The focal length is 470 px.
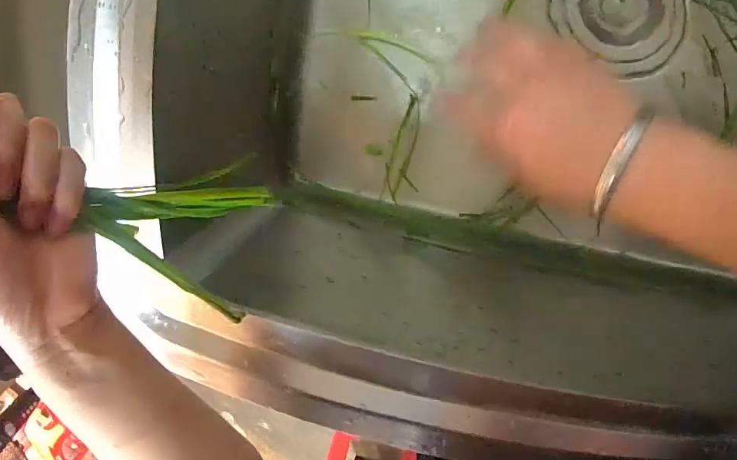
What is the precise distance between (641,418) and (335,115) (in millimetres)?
320

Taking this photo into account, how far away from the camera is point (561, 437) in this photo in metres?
0.230

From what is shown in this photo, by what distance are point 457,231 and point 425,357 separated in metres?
0.137

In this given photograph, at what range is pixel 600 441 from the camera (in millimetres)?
224

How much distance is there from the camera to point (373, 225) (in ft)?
1.215

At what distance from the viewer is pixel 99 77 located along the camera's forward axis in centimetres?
23.7

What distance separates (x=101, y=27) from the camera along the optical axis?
0.740 ft

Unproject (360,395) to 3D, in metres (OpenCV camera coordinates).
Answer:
(-0.007, 0.094, 0.261)

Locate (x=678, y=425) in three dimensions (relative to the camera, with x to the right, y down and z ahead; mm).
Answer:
(167, 112, 205)

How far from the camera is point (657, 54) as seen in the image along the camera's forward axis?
0.952ft

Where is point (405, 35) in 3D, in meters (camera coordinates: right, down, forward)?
(0.024, -0.152, 0.347)

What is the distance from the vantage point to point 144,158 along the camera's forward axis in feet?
0.820

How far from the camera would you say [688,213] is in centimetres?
16.5

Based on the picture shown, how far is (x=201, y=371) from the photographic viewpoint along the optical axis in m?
0.297
